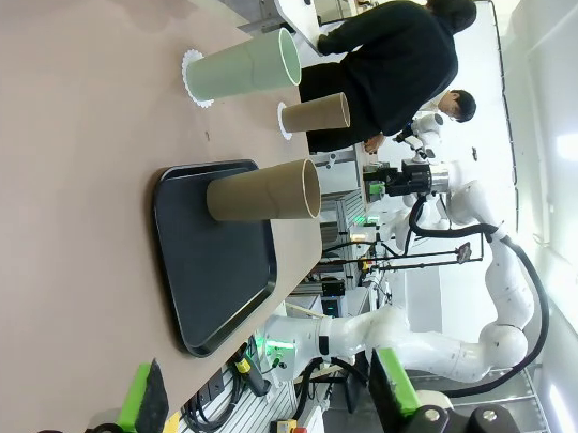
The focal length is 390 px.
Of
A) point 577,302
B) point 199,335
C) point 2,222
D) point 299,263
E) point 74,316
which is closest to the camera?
point 2,222

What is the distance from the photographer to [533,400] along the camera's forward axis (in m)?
3.164

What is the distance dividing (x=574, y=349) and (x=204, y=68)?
3.827 metres

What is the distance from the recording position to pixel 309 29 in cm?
143.5

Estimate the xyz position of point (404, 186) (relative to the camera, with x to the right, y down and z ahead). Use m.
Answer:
(0.300, -0.079, 0.980)

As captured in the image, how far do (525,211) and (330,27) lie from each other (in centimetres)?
269.6

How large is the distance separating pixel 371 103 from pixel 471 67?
2.294 m

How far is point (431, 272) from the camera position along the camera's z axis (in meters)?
2.566

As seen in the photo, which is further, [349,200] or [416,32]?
[349,200]

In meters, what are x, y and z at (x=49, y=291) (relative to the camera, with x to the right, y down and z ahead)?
(-0.216, 0.067, 0.300)

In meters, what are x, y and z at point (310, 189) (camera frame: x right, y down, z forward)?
(0.033, -0.041, 0.586)

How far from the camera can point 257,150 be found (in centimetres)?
78.1

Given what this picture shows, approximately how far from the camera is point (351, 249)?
250.8 cm

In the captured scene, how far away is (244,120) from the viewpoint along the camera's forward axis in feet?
2.416

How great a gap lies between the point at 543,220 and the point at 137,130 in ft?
13.839

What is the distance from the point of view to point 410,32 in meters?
1.245

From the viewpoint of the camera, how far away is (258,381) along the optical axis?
2.944 ft

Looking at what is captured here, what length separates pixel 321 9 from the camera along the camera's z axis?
364.8 centimetres

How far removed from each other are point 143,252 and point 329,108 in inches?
23.57

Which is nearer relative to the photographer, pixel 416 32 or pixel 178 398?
pixel 178 398

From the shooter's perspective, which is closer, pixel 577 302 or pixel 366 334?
pixel 366 334

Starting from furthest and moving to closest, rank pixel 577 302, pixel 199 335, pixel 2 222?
pixel 577 302, pixel 199 335, pixel 2 222

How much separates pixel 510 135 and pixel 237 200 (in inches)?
133.23
